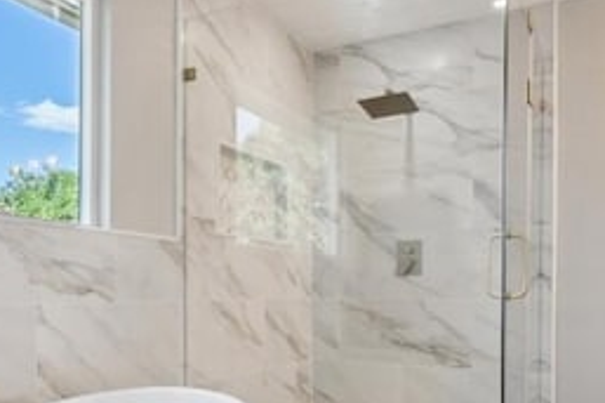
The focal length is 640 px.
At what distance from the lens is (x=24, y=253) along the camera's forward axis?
186 centimetres

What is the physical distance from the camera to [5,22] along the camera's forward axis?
2.08m

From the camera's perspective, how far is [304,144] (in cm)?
342

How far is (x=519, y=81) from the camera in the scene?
9.76ft

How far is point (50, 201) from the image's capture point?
2.09 meters

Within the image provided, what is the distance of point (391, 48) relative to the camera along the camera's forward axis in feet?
11.0

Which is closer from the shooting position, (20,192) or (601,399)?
(20,192)

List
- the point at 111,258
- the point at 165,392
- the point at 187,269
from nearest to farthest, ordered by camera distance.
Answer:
1. the point at 165,392
2. the point at 111,258
3. the point at 187,269

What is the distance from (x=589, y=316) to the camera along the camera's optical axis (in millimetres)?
3139

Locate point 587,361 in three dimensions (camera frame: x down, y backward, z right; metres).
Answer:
(0.78, -3.11, 1.34)

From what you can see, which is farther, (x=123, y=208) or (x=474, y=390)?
(x=474, y=390)

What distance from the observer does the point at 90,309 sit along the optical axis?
207 cm

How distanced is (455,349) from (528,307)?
39 centimetres

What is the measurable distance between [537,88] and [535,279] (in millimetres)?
901

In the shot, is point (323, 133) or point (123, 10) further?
point (323, 133)

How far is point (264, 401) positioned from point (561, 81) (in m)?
2.09

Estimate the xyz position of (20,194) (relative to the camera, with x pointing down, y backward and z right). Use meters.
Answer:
(-0.02, -1.98, -0.91)

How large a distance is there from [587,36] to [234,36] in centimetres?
166

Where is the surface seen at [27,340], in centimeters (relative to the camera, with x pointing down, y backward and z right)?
(43, -182, -85)

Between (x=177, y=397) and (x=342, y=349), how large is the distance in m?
1.62

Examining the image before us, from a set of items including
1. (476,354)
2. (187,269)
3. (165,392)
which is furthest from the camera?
(476,354)

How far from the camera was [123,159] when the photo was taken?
7.62 ft

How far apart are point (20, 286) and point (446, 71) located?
2.22 metres
